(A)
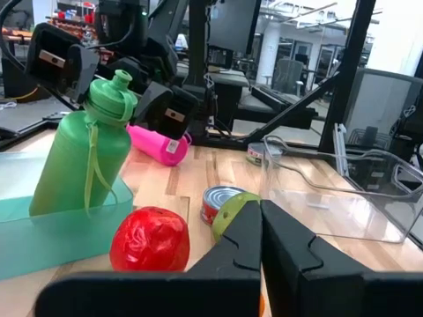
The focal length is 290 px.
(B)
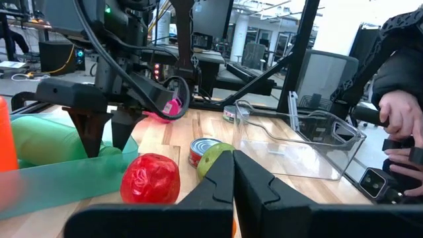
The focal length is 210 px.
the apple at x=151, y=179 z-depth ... 26.6 centimeters
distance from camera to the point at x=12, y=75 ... 325.7 centimeters
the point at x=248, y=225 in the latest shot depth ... 7.5 centimeters
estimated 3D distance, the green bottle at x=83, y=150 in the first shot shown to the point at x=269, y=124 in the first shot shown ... 58.7 centimeters
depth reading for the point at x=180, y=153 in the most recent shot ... 45.7 centimeters
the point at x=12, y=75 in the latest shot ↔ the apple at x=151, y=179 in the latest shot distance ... 431.0 centimeters
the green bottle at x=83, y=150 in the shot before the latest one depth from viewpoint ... 27.4 centimeters
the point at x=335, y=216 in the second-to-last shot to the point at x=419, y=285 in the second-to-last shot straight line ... 41.6 centimeters
